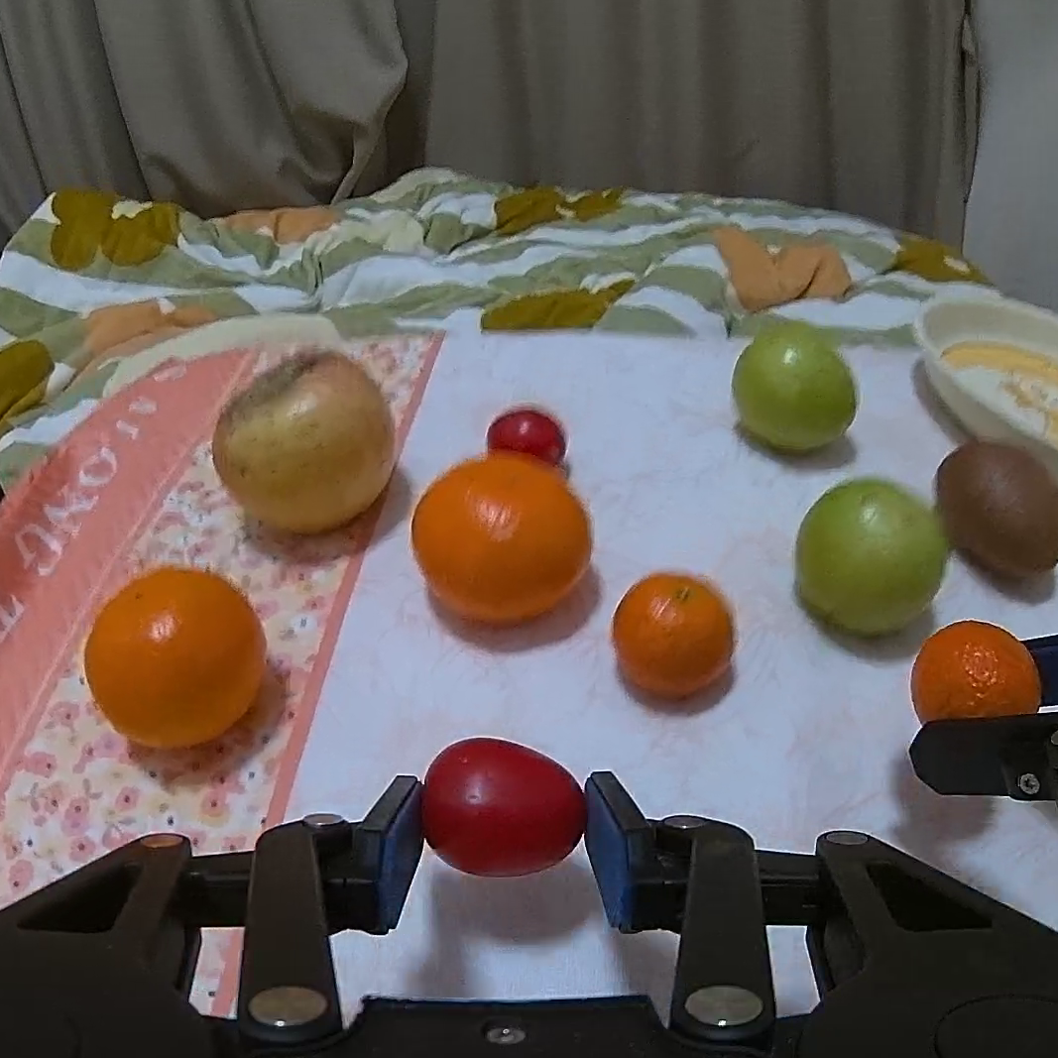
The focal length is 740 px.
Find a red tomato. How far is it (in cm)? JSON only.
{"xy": [499, 809], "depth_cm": 13.9}
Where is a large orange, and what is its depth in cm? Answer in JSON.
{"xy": [499, 536], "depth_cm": 22.2}
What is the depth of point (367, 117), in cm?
109.3
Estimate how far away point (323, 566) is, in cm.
27.6
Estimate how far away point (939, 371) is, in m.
0.30
